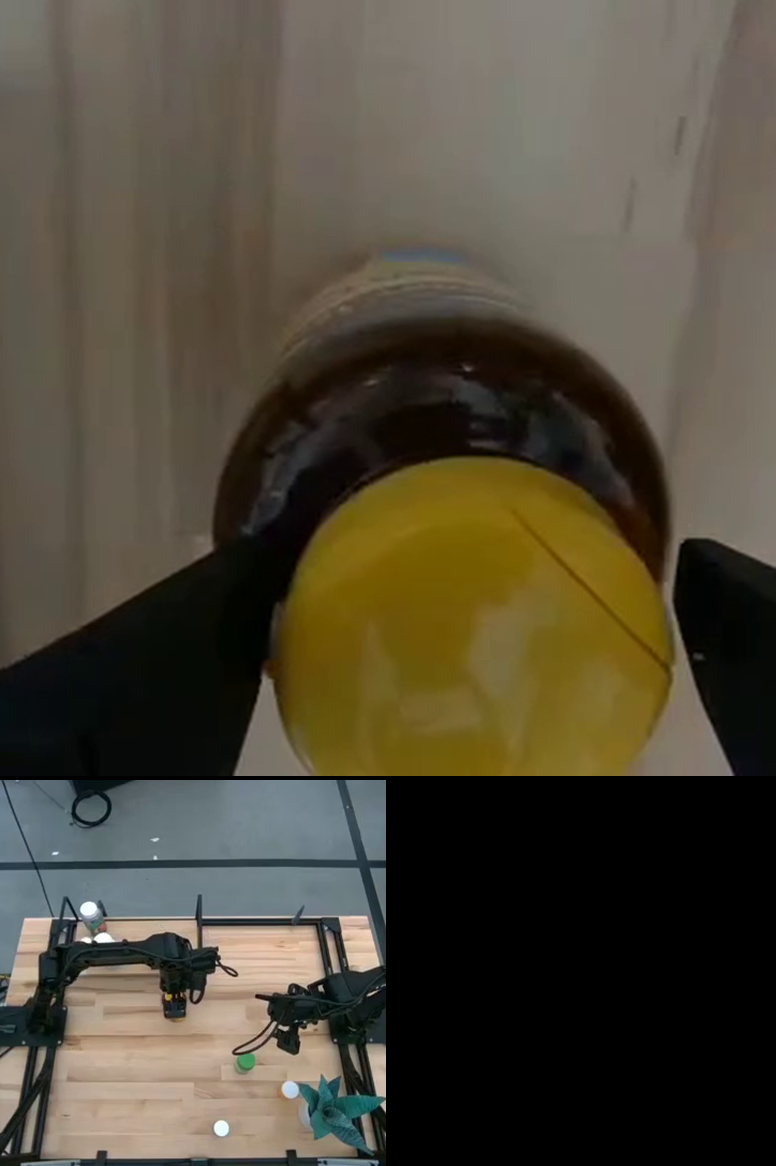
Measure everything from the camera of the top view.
Laterally, the yellow cap @ (x=473, y=636) lies away from the gripper tips by 0.4 centimetres left.
